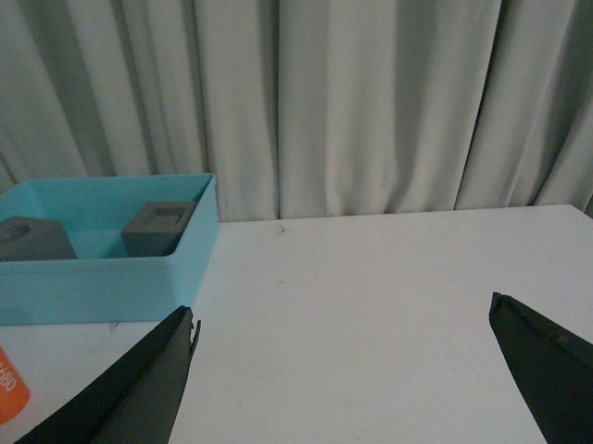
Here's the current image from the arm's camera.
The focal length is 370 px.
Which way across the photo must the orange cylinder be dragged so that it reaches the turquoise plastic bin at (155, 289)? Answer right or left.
right
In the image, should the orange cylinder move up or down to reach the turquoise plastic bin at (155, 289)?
up
